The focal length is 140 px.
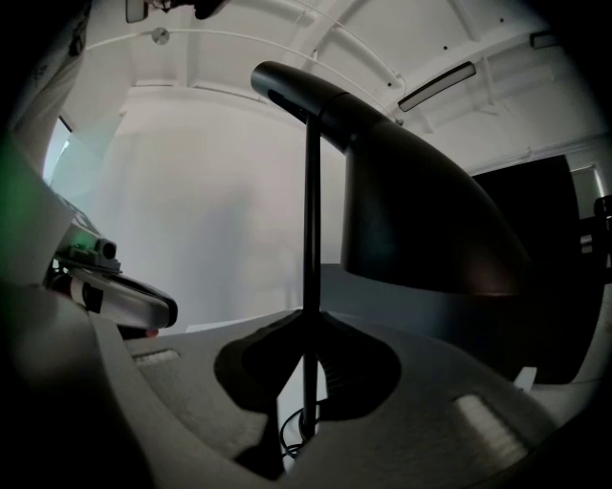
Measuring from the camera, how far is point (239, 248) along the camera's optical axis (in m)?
1.33

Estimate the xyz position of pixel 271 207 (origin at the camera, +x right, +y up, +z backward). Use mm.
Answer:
(-398, 370, -1554)

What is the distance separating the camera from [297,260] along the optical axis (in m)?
1.60

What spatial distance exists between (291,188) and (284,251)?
2.580 ft

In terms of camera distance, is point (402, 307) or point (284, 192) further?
point (284, 192)

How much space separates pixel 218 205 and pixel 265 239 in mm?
588

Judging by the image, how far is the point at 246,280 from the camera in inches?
51.45

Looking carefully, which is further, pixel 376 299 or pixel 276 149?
pixel 276 149

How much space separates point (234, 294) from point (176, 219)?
0.91m

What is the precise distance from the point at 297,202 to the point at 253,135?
112.0cm

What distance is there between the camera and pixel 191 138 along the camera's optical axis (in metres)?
1.22

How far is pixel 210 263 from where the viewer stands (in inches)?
46.59

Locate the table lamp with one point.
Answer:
(421,210)

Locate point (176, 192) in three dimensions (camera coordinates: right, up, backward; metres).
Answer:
(-1.293, 0.482, -1.104)

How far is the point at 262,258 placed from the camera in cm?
142.0

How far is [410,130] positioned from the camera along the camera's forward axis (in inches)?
85.57

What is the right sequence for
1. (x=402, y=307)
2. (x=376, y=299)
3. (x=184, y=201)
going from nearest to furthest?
1. (x=402, y=307)
2. (x=376, y=299)
3. (x=184, y=201)

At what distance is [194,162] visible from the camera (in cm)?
121.8
